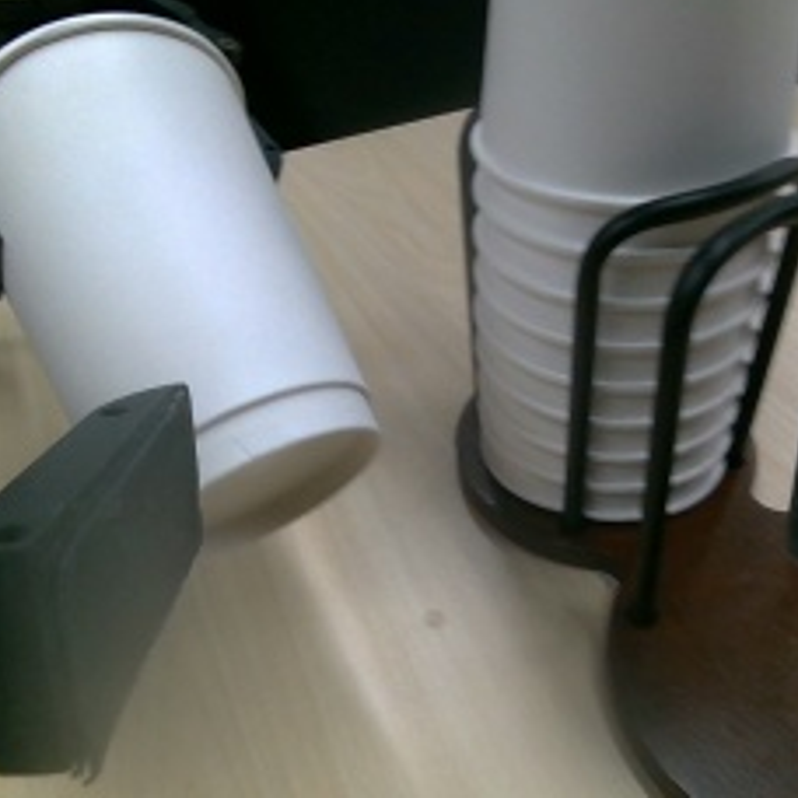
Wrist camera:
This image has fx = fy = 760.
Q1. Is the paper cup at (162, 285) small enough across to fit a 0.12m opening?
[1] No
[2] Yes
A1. 2

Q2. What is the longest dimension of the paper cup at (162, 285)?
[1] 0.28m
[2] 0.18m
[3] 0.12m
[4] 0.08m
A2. 3

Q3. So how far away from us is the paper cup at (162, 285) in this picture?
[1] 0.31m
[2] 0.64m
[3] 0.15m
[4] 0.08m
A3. 3

